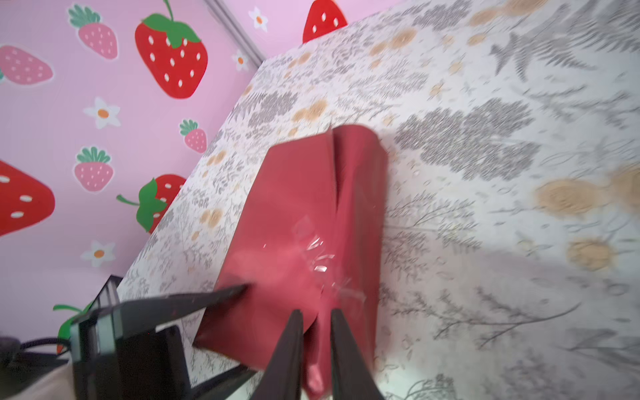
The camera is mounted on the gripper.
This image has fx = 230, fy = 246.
how much to nudge the hand left or right for the gift box at (303, 253)
Answer in a sentence.
In the left-right direction, the gift box at (303, 253) is displaced from the claw by 0.8 cm to the left.
How far does the hand need to go straight ahead to be even with the gift box at (303, 253)? Answer in a sentence.
For the fingertips to be even with the gift box at (303, 253), the arm must advance 6.8 cm.
